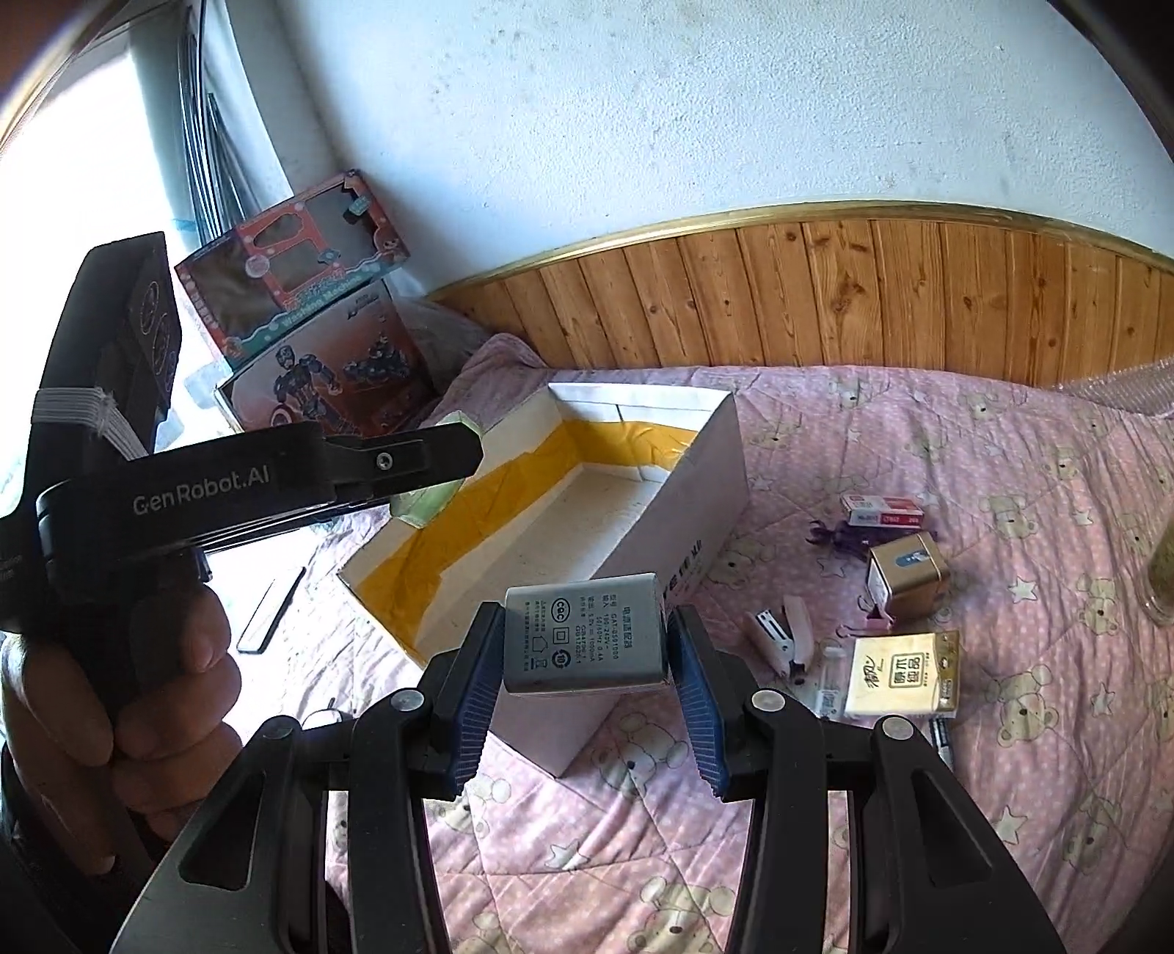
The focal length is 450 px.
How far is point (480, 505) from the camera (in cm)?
45.6
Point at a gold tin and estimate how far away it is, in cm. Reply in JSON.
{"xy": [906, 572], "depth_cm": 24.8}
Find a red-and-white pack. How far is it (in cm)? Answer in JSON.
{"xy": [881, 508], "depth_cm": 31.4}
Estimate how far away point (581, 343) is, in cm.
79.2
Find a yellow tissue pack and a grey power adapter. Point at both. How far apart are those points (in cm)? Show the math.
Yellow tissue pack: pixel (903, 676), depth ~ 20.8 cm
Grey power adapter: pixel (583, 635), depth ~ 11.2 cm
Offset across the image ~ 20.7 cm
Depth offset = 20.8 - 11.2 = 9.6 cm
Total distance = sqrt(offset across the image**2 + depth offset**2) = sqrt(20.7**2 + 9.6**2) = 22.8 cm
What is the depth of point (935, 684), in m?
0.19
